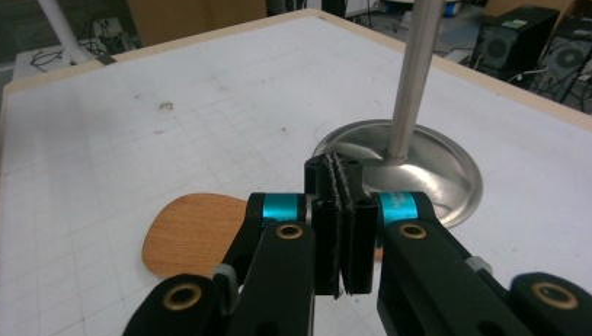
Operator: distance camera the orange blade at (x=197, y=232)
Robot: About 23.3 centimeters.
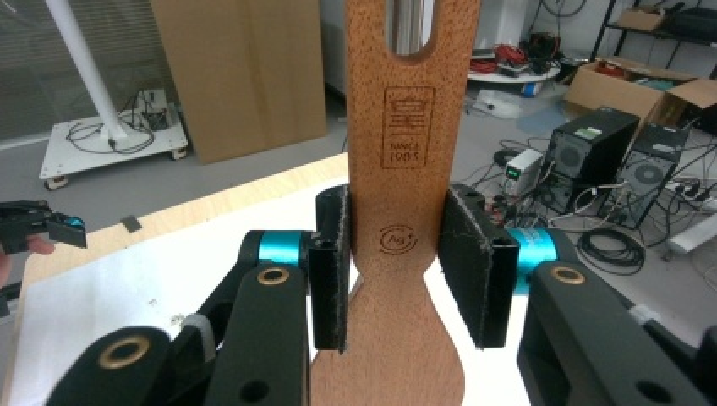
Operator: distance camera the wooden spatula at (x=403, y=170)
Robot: About 8.6 centimeters.
